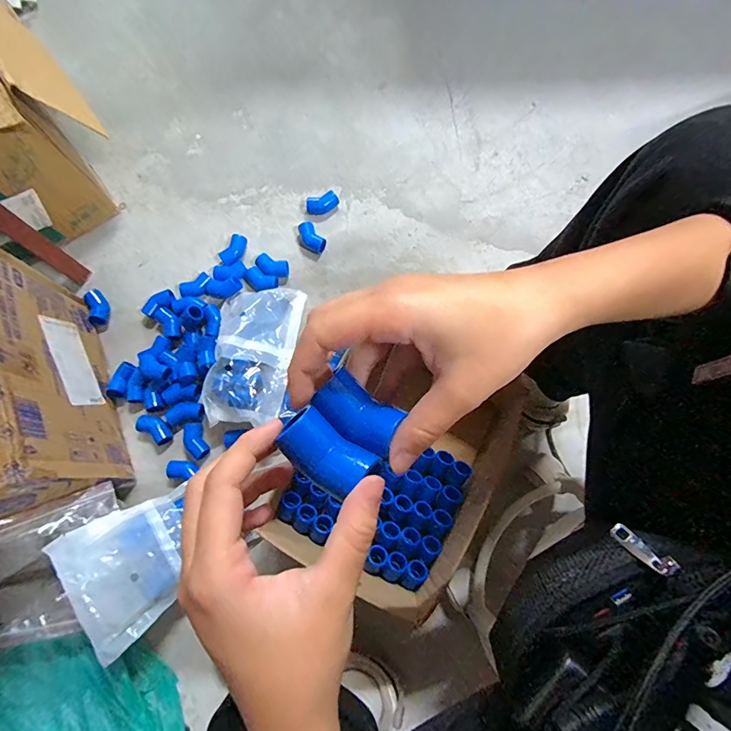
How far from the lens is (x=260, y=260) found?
0.682 m

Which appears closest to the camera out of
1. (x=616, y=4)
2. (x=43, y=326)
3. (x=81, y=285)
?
(x=43, y=326)

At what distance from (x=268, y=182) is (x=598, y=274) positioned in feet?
2.222

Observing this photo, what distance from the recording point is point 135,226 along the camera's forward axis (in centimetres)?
71.8

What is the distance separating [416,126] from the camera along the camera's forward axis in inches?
29.88

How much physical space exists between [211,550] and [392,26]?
99.0cm

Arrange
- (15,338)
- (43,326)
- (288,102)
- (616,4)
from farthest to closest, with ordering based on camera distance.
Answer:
(616,4) → (288,102) → (43,326) → (15,338)

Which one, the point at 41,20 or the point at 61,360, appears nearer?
the point at 61,360

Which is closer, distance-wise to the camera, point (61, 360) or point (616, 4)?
point (61, 360)

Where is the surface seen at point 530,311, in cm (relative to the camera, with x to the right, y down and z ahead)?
(6.9, -2.2, 17.6)

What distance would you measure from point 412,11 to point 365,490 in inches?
40.41

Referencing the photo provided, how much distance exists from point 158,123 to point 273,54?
0.810 feet

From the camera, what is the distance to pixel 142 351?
2.135 feet

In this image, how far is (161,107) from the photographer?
30.00 inches

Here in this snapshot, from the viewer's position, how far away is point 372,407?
20.7 cm

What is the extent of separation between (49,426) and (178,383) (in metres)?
0.171

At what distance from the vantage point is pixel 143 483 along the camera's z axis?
2.009 feet

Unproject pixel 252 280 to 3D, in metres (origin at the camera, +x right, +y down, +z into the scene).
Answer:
(-0.181, -0.136, 0.675)

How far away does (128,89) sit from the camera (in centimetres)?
76.5

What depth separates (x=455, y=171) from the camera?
2.405 feet

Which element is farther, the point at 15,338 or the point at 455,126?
the point at 455,126

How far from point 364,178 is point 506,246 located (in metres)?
0.270

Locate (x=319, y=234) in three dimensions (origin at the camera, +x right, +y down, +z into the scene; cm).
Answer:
(-7.8, -22.1, 70.9)
